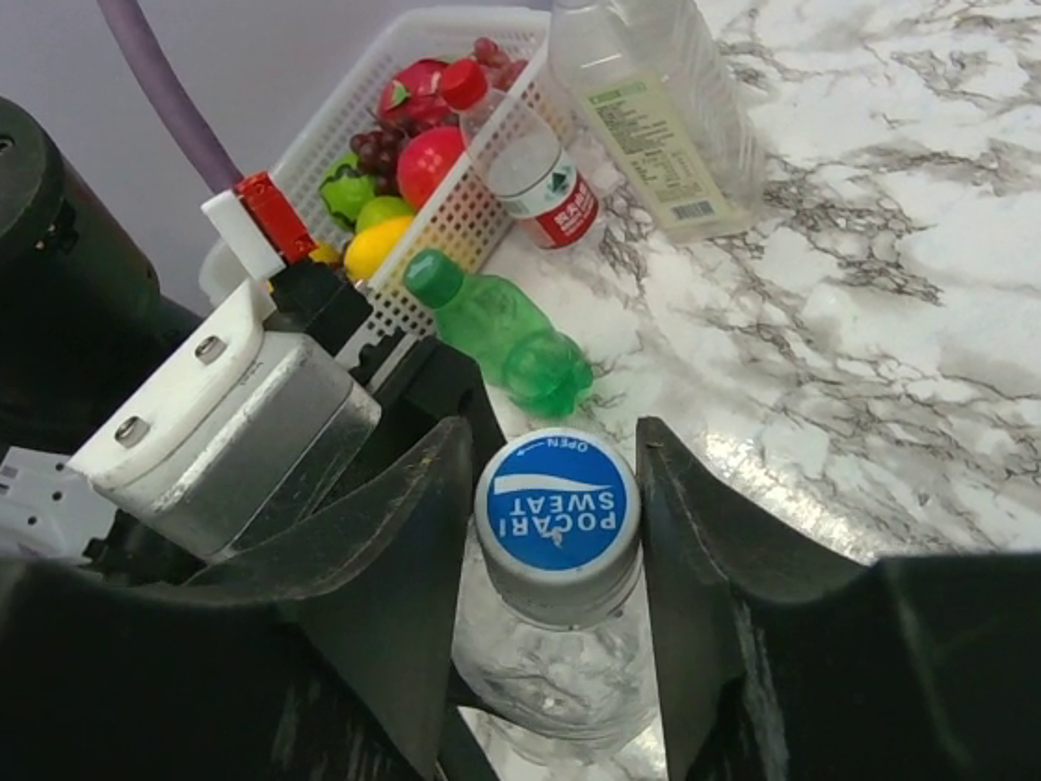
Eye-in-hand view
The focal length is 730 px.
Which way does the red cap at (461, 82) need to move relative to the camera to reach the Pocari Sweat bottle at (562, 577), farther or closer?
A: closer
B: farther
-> A
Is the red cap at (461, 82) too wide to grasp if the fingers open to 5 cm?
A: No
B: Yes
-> A
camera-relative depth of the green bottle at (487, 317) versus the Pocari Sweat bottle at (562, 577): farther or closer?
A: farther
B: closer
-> A
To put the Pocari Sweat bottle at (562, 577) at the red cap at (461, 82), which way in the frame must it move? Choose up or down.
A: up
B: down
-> A
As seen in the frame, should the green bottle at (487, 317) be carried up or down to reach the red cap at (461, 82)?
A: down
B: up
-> B
